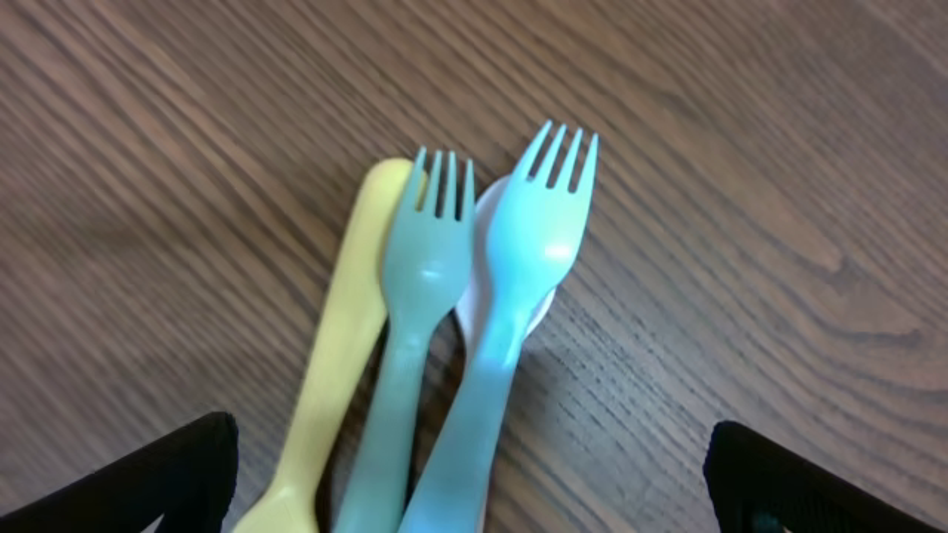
Horizontal side of the fingertips where the pale utensil at (538, 224) appears: right
Sliding the spoon at (471, 305) over to the pale utensil at (538, 224) would move it in the image in this vertical direction: up.
